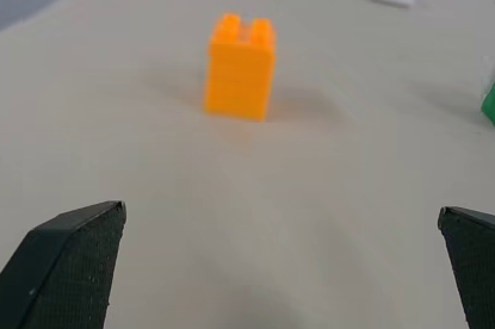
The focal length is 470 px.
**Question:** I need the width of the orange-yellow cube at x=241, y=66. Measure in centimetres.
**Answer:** 3.0 cm

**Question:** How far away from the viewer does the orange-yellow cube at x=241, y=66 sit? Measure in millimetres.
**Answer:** 221 mm

